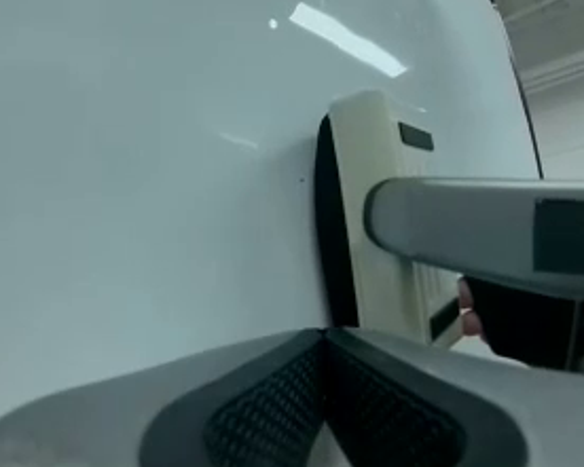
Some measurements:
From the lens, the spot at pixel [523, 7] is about 1.810 m away.
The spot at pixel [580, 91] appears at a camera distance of 2.102 m.
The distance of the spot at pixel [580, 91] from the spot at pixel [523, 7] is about 1.013 m.
